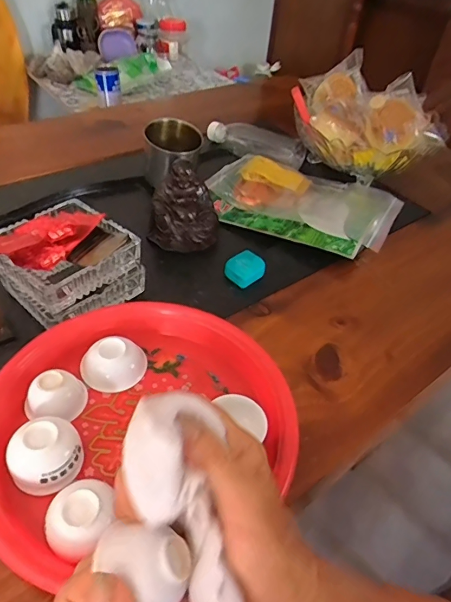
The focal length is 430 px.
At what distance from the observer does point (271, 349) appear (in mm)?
457

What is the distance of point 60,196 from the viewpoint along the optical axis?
2.090 feet

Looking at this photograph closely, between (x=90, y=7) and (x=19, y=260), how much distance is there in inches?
54.42

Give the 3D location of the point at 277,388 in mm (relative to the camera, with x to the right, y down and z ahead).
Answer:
(47, 79, 393)

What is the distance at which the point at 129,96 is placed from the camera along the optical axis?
1.367m

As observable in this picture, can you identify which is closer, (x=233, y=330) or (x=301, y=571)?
(x=301, y=571)

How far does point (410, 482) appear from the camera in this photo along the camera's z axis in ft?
3.821

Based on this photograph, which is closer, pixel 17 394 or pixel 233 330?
pixel 17 394

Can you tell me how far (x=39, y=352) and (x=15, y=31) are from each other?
1.396m

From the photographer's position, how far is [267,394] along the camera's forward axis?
0.394 metres

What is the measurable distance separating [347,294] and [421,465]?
0.862 meters

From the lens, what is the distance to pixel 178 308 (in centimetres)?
45.2

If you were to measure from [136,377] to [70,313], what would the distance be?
0.102m

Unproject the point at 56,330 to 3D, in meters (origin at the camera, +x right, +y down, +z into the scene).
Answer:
(-0.162, 0.028, 0.416)

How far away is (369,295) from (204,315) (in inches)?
8.95

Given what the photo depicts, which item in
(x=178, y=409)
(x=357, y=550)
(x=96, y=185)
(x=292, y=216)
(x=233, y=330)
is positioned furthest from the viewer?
(x=357, y=550)

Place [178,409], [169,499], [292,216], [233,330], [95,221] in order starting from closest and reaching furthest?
[169,499] < [178,409] < [233,330] < [95,221] < [292,216]

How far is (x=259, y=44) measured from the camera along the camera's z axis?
201.6 centimetres

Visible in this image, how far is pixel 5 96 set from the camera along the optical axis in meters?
1.454

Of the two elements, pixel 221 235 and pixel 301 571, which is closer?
pixel 301 571

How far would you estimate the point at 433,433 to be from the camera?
1235mm

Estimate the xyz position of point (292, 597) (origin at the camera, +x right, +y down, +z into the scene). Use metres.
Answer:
(0.035, 0.152, 0.222)

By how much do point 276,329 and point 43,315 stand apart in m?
0.243
